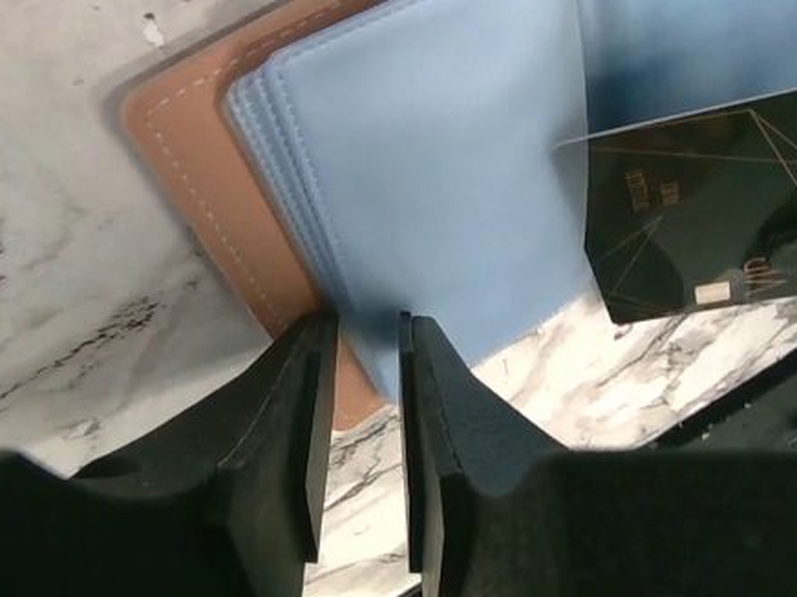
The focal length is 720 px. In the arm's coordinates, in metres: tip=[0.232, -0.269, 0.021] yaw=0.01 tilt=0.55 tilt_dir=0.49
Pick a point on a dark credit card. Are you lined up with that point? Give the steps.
Dark credit card: at (690, 190)
Going straight down, the gripper lands at: (364, 331)
Error right in the image ≈ 0.071 m
Error up in the image ≈ 0.021 m
Image right, in the arm's axes = (cos(yaw), sin(yaw)) = (cos(0.01), sin(0.01)) = (1.000, 0.010)
Image up, in the arm's axes = (-sin(yaw), cos(yaw)) = (-0.010, 1.000)
Move = error right × image right + error up × image up = 0.071 × (1.000, 0.010) + 0.021 × (-0.010, 1.000) = (0.071, 0.022) m
Target = tip + move = (0.232, -0.269) + (0.071, 0.022) = (0.303, -0.247) m
Distance to move = √(0.071² + 0.022²) = 0.074 m
Lined up (within 0.02 m)? 0.074 ≥ 0.02, so no
